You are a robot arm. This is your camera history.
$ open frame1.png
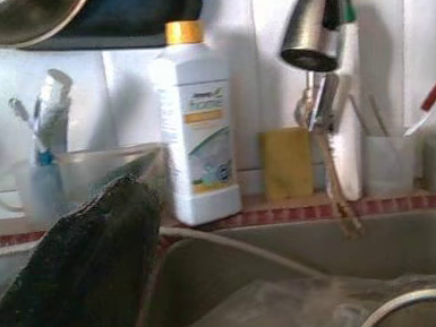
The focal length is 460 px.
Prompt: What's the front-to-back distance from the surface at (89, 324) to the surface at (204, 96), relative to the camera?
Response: 442 millimeters

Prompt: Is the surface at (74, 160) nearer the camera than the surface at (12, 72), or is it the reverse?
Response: the surface at (74, 160)

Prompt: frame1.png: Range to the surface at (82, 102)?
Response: 607 millimeters

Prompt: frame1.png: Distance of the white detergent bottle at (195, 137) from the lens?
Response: 513 millimeters

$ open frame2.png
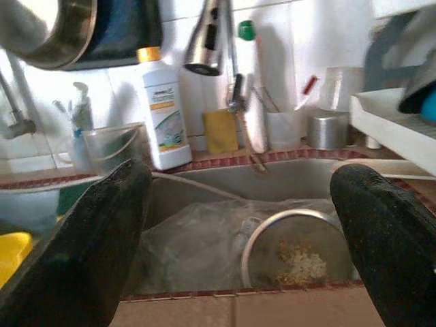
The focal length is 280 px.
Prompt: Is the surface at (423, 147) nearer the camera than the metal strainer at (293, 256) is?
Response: yep

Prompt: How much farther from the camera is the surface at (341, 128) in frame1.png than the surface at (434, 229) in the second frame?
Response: 481 millimeters

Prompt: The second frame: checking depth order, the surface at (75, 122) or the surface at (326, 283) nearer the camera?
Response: the surface at (326, 283)

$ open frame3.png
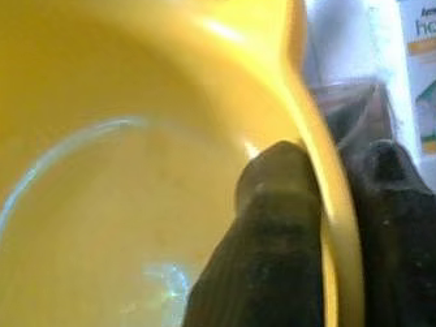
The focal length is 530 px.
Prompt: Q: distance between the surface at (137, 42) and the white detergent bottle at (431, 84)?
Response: 306 millimeters

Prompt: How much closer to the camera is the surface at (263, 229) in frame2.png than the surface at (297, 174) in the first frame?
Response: 118 millimeters

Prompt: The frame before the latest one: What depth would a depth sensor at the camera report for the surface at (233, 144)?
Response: 590 millimeters

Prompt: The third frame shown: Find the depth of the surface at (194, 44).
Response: 126 millimeters

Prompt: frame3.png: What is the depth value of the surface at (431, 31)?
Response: 365 millimeters

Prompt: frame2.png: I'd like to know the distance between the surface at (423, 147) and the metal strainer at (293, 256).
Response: 255 millimeters

